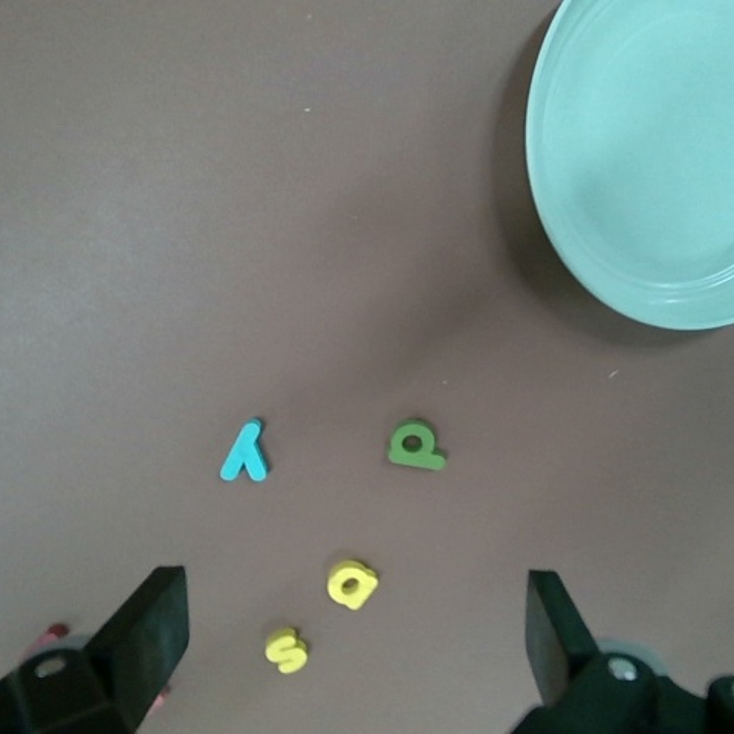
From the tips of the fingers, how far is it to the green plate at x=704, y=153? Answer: 0.286m.
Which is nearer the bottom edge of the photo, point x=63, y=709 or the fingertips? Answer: Point x=63, y=709.
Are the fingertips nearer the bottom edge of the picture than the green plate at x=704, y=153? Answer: Yes.
